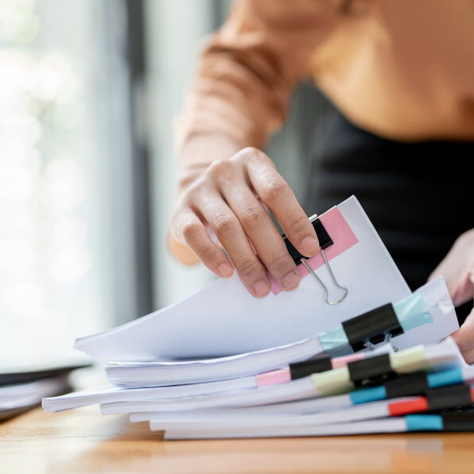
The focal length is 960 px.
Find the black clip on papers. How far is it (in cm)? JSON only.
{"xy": [323, 246], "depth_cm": 61.3}
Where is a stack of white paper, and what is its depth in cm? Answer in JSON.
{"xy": [285, 350], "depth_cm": 57.4}
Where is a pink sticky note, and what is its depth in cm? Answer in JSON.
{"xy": [333, 250], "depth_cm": 61.2}
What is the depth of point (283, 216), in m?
0.624
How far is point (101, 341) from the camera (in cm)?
62.0
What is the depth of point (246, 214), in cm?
63.5
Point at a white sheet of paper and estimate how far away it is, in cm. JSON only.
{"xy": [262, 317], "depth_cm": 62.0}
